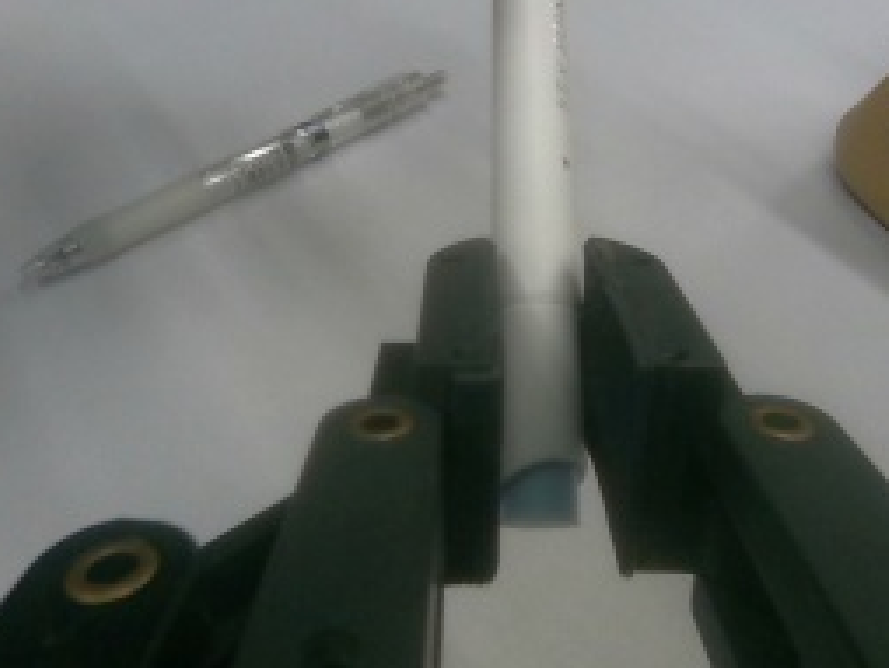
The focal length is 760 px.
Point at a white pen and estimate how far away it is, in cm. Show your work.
Location: (383, 103)
Edge pixels: (26, 274), (444, 77)
Size in the image = √((444 - 26)² + (274 - 77)²) = 462 px
True size ≈ 14.6 cm
Depth = focal length × true size / size in the image = 760 × 14.6 / 462 = 24.0 cm
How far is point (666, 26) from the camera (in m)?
0.315
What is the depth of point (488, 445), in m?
0.070
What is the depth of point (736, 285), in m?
0.223
